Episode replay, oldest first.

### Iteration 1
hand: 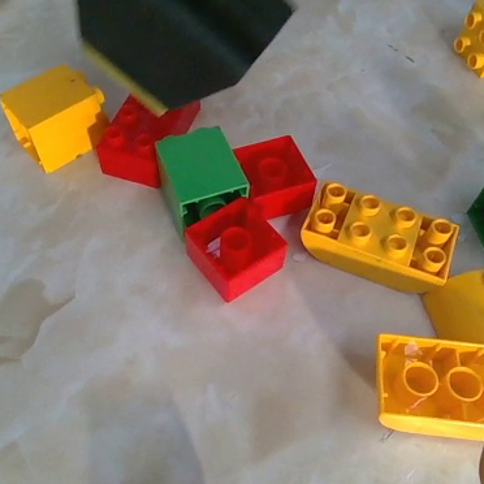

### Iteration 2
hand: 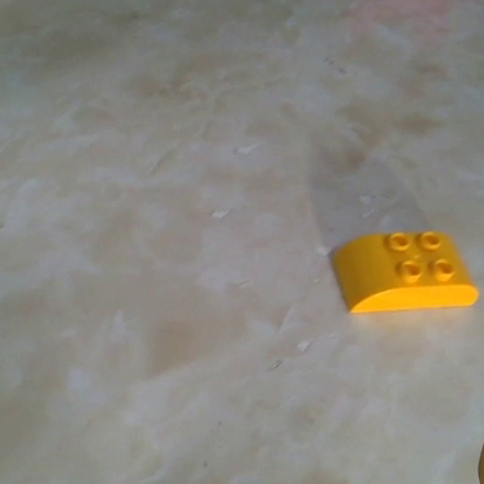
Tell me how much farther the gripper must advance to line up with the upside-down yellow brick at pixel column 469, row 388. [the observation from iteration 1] 7.8 cm
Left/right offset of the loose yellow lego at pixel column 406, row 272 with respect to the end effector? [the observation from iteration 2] right by 7.9 cm
